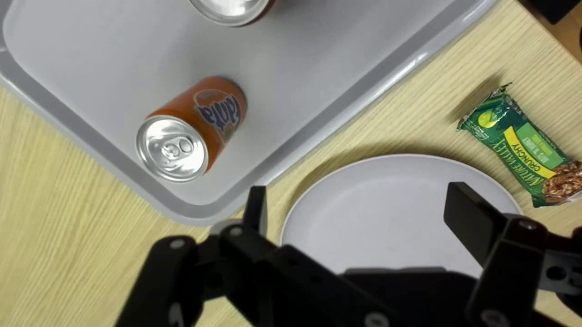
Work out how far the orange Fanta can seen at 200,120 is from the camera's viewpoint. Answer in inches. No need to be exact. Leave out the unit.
9
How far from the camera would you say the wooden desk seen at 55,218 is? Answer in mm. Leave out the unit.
435
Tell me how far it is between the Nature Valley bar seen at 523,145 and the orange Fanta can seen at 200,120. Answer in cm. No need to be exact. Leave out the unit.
27
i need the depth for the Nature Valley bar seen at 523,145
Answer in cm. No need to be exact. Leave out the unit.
28
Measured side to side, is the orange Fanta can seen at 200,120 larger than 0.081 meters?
no
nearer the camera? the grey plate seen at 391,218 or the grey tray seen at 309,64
grey tray
